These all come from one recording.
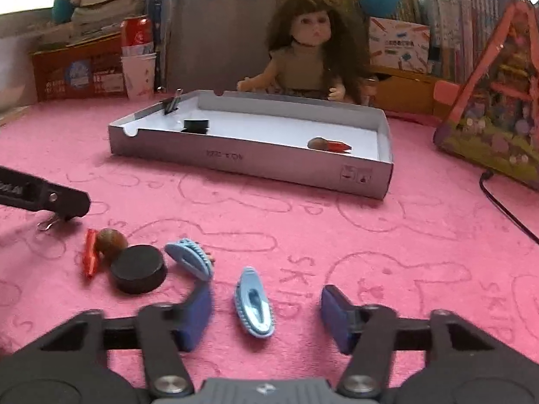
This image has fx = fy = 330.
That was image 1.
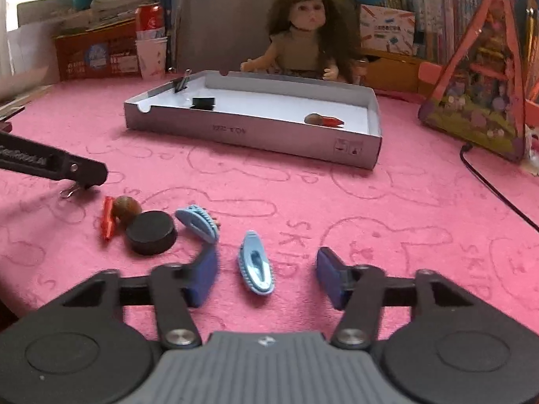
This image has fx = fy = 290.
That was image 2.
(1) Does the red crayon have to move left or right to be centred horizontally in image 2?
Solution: right
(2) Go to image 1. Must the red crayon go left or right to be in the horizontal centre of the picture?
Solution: right
